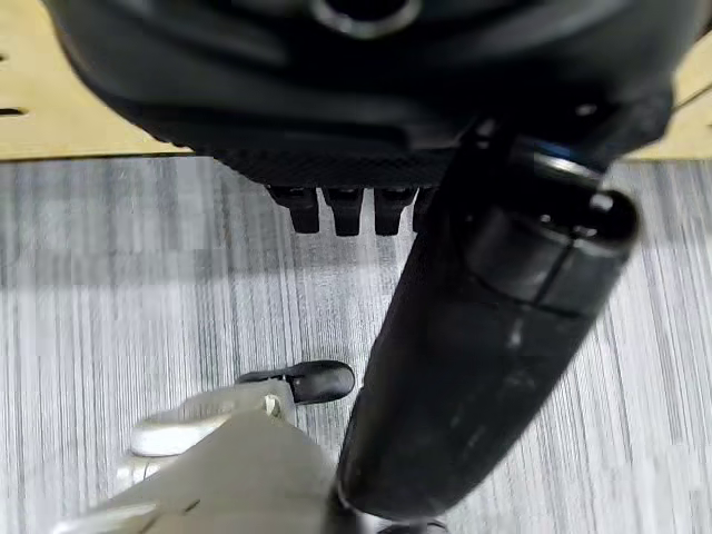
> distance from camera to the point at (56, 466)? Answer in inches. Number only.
20.3
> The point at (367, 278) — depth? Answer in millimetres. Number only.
622
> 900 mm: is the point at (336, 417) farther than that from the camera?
no
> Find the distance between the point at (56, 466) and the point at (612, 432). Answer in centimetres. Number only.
99.0
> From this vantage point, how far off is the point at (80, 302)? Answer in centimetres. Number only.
54.2
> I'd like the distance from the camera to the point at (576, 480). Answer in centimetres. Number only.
65.1
